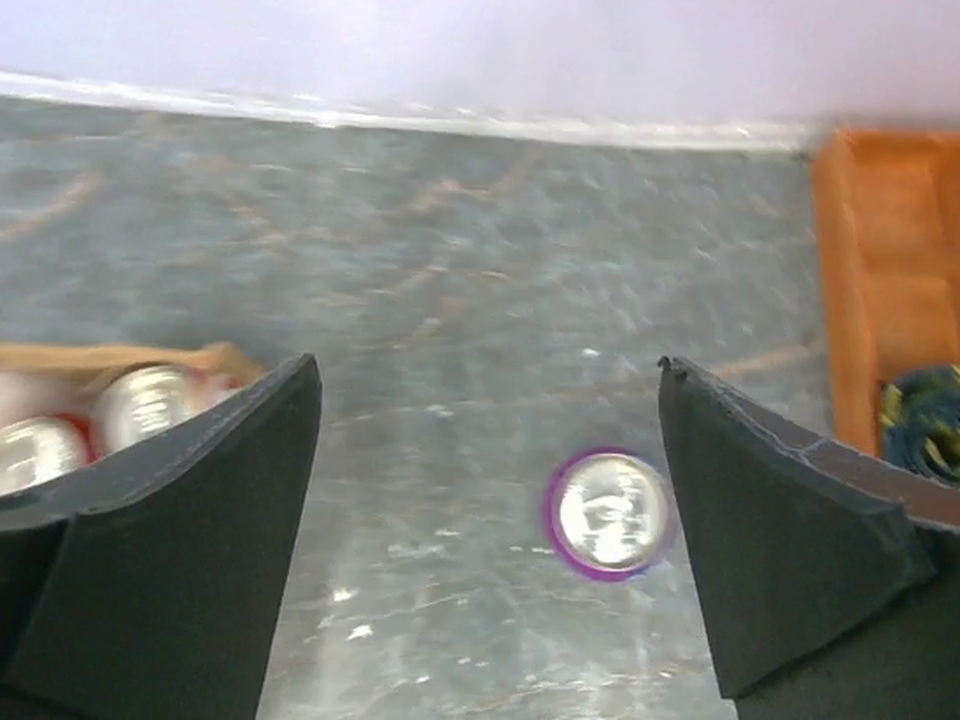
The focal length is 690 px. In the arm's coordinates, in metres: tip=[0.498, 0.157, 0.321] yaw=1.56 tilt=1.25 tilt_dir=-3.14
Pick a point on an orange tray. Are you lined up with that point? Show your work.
Orange tray: pixel (913, 268)
Spot straight below the gripper: (505, 499)
Gap right in the image ≈ 0.281 m
Gap up in the image ≈ 0.149 m
Image right, in the arm's axes = (cos(yaw), sin(yaw)) = (cos(1.56), sin(1.56)) = (0.011, 1.000)
Image up, in the arm's axes = (-sin(yaw), cos(yaw)) = (-1.000, 0.011)
Move = gap right × image right + gap up × image up = 0.281 × (0.011, 1.000) + 0.149 × (-1.000, 0.011) = (-0.146, 0.283) m
Target = tip + move = (0.498, 0.157) + (-0.146, 0.283) = (0.352, 0.440) m
Length of the move = √((-0.146)² + 0.283²) = 0.318 m
Lined up (within 0.02 m)? 0.318 ≥ 0.02, so no
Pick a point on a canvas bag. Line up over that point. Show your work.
Canvas bag: pixel (100, 356)
Spot straight below the gripper: (505, 499)
Gap right in the image ≈ -0.200 m
Gap up in the image ≈ 0.059 m
Image right, in the arm's axes = (cos(yaw), sin(yaw)) = (cos(1.56), sin(1.56)) = (0.011, 1.000)
Image up, in the arm's axes = (-sin(yaw), cos(yaw)) = (-1.000, 0.011)
Move = gap right × image right + gap up × image up = -0.200 × (0.011, 1.000) + 0.059 × (-1.000, 0.011) = (-0.061, -0.199) m
Target = tip + move = (0.498, 0.157) + (-0.061, -0.199) = (0.437, -0.042) m
Length of the move = √((-0.061)² + (-0.199)²) = 0.208 m
Lined up before moving (within 0.02 m)? 0.208 ≥ 0.02, so no
